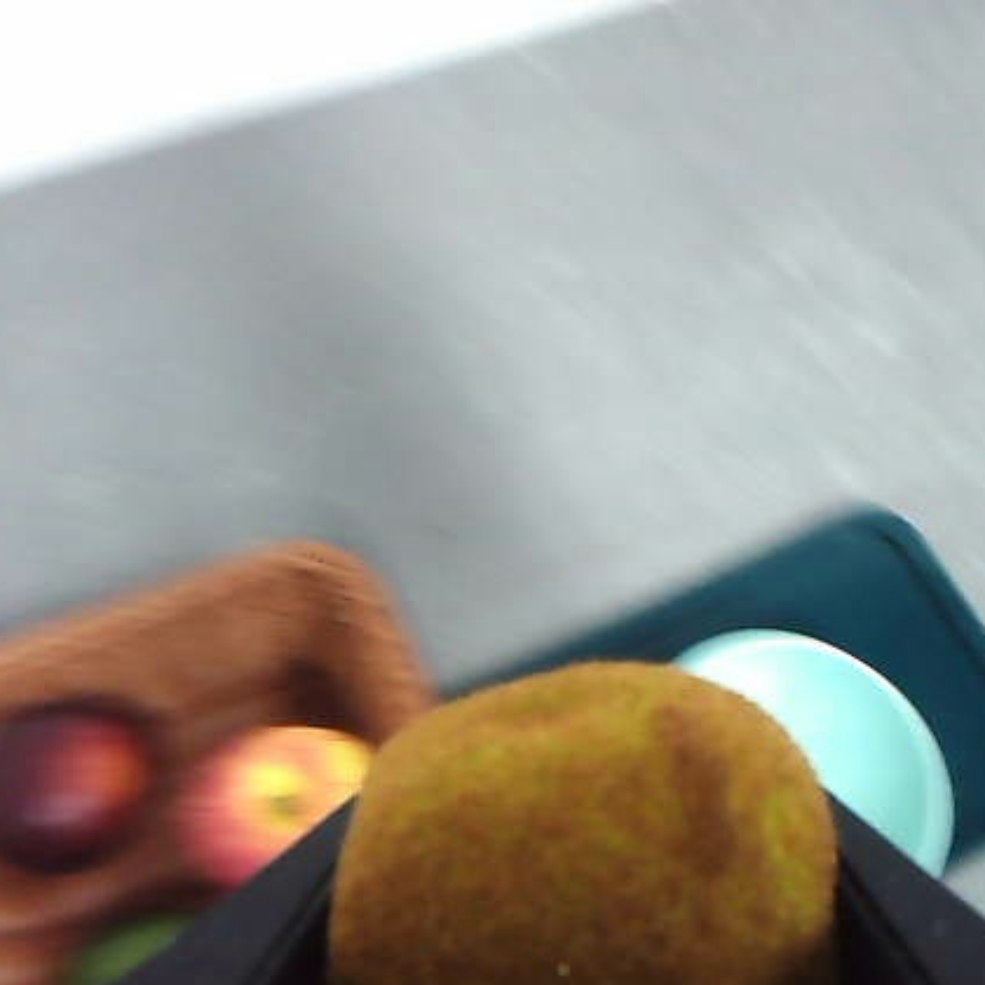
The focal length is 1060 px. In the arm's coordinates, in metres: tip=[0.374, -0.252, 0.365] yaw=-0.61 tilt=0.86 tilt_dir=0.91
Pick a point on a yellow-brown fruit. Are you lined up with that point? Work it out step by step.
Yellow-brown fruit: at (571, 798)
Going straight down, the gripper lands at: (596, 820)
Gap right in the image ≈ -0.005 m
Gap up in the image ≈ -0.007 m (as if seen from straight overhead; perspective puts the point's pixel above the landing spot)
Image right, in the arm's axes = (cos(yaw), sin(yaw)) = (cos(-0.61), sin(-0.61)) = (0.820, -0.573)
Image up, in the arm's axes = (-sin(yaw), cos(yaw)) = (0.573, 0.820)
Move = gap right * image right + gap up * image up = -0.005 * (0.820, -0.573) + (-0.007) * (0.573, 0.820) = (-0.008, -0.003) m
Target = tip + move = (0.374, -0.252) + (-0.008, -0.003) = (0.366, -0.255) m
Length of the move = sqrt((-0.008)^2 + (-0.003)^2) = 0.009 m
Lined up (within 0.02 m)? 0.009 < 0.02, so yes
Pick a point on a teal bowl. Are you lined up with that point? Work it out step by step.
Teal bowl: at (854, 728)
Going straight down, the gripper lands at: (596, 820)
Gap right in the image ≈ 0.130 m
Gap up in the image ≈ 0.123 m
Image right, in the arm's axes = (cos(yaw), sin(yaw)) = (cos(-0.61), sin(-0.61)) = (0.820, -0.573)
Image up, in the arm's axes = (-sin(yaw), cos(yaw)) = (0.573, 0.820)
Move = gap right * image right + gap up * image up = 0.130 * (0.820, -0.573) + 0.123 * (0.573, 0.820) = (0.177, 0.026) m
Target = tip + move = (0.374, -0.252) + (0.177, 0.026) = (0.551, -0.226) m
Length of the move = sqrt(0.177^2 + 0.026^2) = 0.179 m
Lined up (within 0.02 m)? 0.179 >= 0.02, so no
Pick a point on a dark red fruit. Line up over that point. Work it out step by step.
Dark red fruit: at (62, 784)
Going straight down, the gripper lands at: (596, 820)
Gap right in the image ≈ -0.174 m
Gap up in the image ≈ 0.083 m
Image right, in the arm's axes = (cos(yaw), sin(yaw)) = (cos(-0.61), sin(-0.61)) = (0.820, -0.573)
Image up, in the arm's axes = (-sin(yaw), cos(yaw)) = (0.573, 0.820)
Move = gap right * image right + gap up * image up = -0.174 * (0.820, -0.573) + 0.083 * (0.573, 0.820) = (-0.095, 0.168) m
Target = tip + move = (0.374, -0.252) + (-0.095, 0.168) = (0.279, -0.084) m
Length of the move = sqrt((-0.095)^2 + 0.168^2) = 0.193 m
Already lined up (within 0.02 m)? 0.193 >= 0.02, so no
